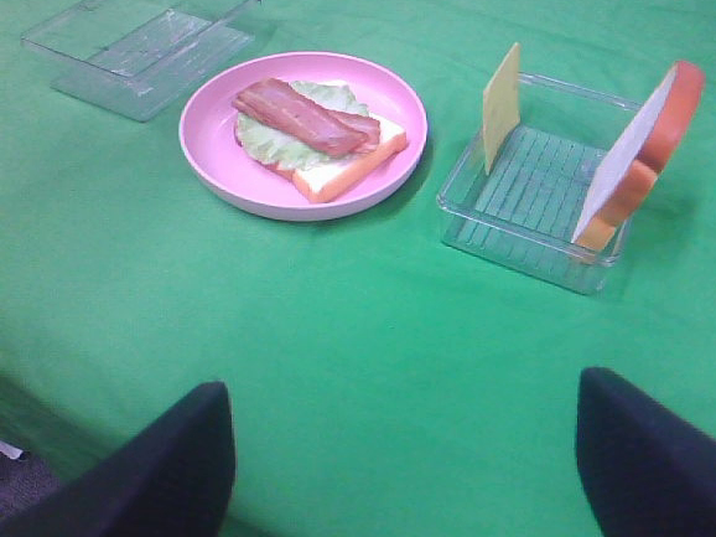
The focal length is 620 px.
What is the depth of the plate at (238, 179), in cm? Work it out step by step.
True size ≈ 20.0 cm
Edge pixels: (180, 136), (426, 136)
Size in the image = 426 − 180 = 246 px
Distance from the camera = focal length × true size / size in the image = 620 × 20.0 / 246 = 50.4 cm
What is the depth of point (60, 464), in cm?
43.8
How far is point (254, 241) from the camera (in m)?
0.470
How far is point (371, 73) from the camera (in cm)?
57.9
